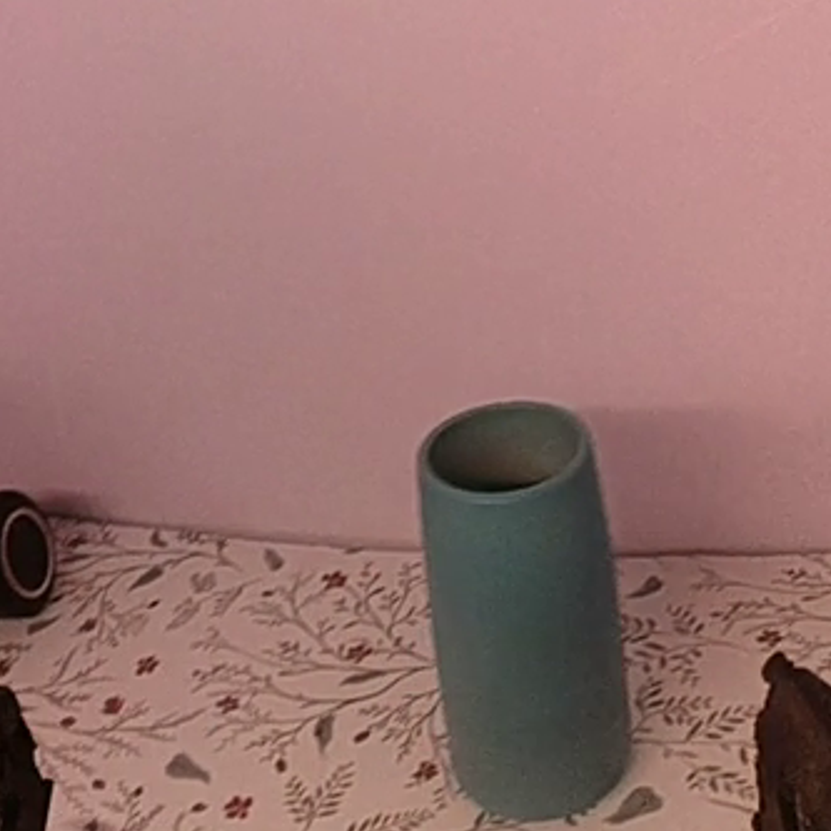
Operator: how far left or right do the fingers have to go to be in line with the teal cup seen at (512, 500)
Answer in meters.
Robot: right: 0.046 m
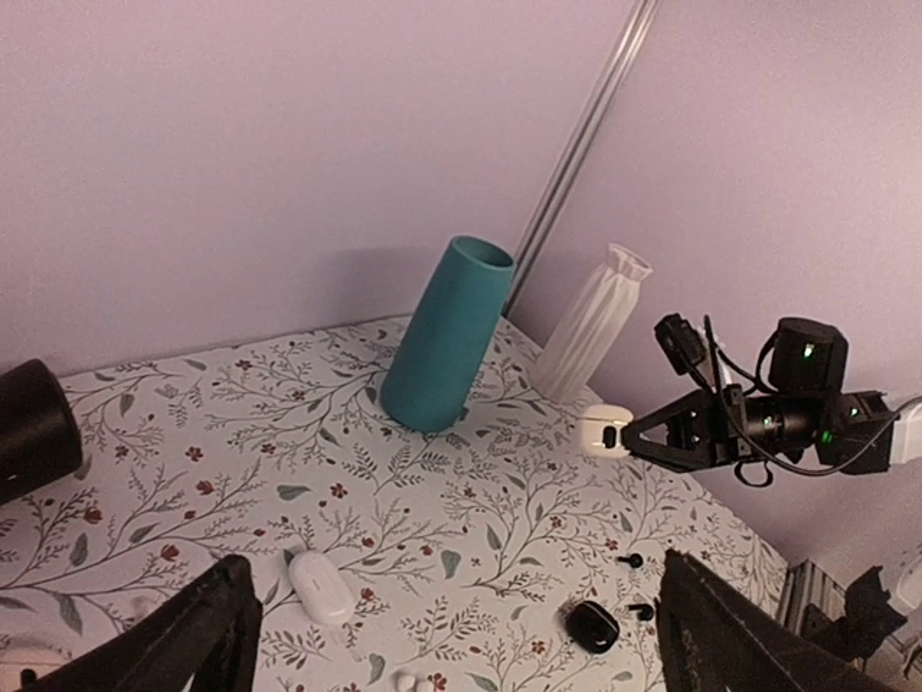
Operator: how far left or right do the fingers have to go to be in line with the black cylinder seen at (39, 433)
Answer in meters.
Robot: left: 0.307 m
